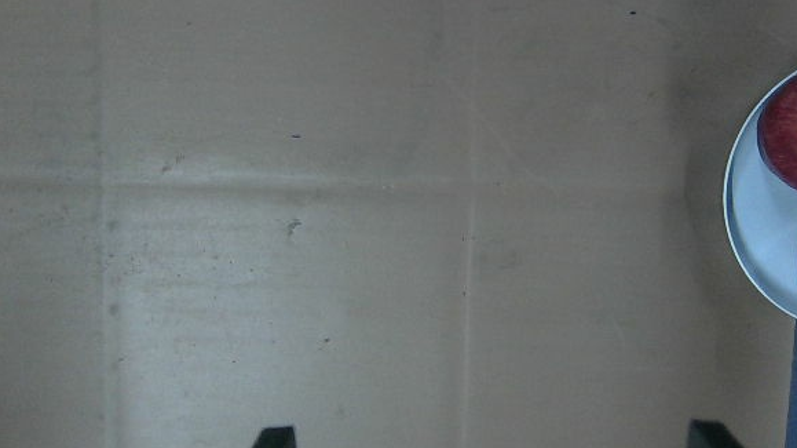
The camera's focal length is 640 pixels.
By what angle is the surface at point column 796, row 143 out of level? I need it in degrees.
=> 65 degrees
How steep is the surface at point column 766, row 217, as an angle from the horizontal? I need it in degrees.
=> 2 degrees
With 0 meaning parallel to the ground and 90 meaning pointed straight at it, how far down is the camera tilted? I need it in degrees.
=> 83 degrees
